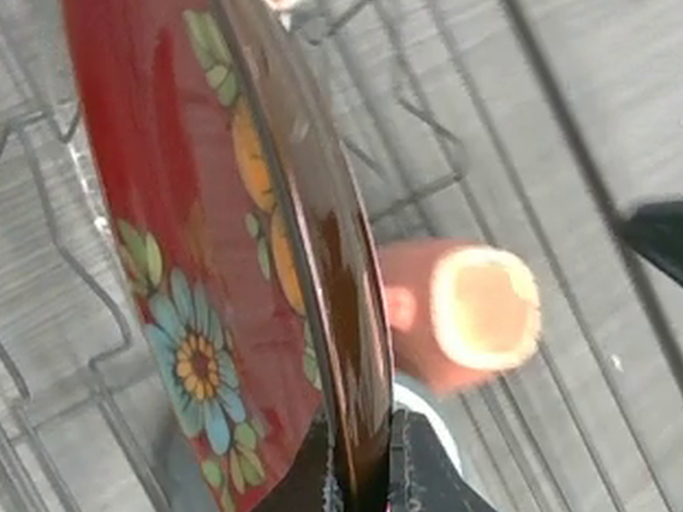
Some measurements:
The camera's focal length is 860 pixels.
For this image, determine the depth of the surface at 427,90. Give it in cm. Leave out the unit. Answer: 44.1
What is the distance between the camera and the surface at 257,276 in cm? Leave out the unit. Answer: 17.5
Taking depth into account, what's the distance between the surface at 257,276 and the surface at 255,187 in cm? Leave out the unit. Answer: 2.0
